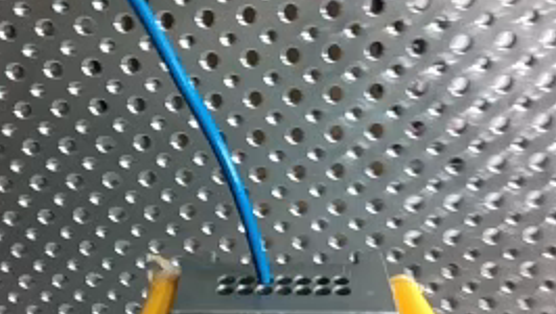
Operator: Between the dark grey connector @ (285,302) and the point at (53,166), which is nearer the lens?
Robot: dark grey connector @ (285,302)
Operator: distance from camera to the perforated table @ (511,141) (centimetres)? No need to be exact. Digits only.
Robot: 31
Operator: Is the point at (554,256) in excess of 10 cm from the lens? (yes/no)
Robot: yes
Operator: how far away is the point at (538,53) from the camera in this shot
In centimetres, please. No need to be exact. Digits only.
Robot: 30
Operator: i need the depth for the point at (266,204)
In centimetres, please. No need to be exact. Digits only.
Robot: 34
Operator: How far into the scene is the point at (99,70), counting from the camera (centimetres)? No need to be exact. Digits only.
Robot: 33
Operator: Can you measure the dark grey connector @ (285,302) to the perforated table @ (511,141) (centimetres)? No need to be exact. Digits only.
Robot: 23
